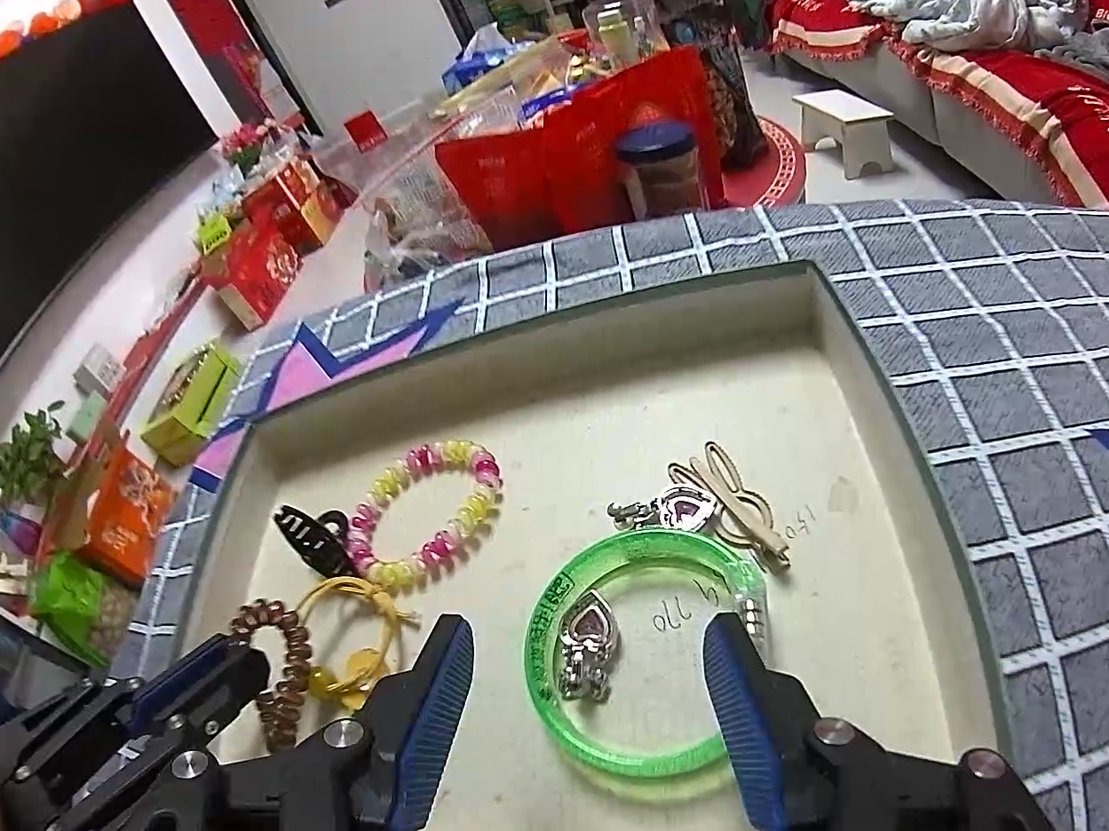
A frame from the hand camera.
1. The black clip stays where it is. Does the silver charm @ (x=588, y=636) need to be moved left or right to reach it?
left
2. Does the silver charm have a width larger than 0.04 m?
no
